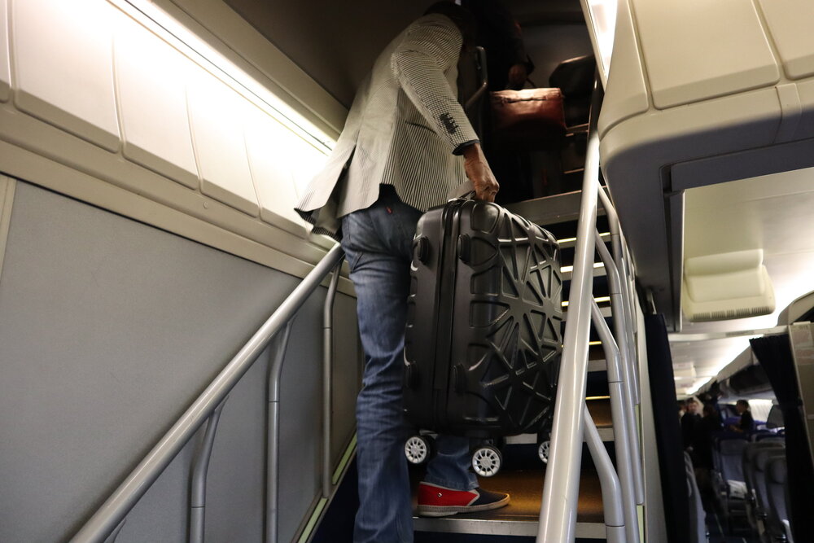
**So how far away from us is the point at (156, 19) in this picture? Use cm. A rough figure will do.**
168 centimeters

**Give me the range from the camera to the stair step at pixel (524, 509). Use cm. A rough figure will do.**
176 centimeters

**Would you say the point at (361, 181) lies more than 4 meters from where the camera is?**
No

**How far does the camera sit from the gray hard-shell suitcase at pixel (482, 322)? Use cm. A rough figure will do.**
146 centimeters

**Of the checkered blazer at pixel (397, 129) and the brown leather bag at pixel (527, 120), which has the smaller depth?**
The checkered blazer

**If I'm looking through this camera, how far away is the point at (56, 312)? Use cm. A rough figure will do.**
137 centimeters

